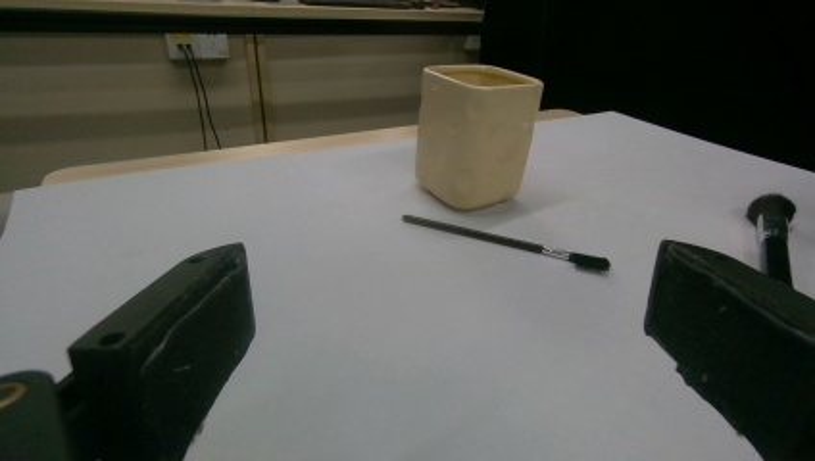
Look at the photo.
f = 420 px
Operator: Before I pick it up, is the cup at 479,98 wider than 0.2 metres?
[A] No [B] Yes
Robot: [A]
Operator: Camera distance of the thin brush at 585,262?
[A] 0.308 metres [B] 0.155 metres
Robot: [A]
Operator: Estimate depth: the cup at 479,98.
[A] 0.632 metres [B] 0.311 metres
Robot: [B]
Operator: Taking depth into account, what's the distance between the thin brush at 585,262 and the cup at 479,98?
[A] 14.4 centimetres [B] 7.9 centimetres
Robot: [A]
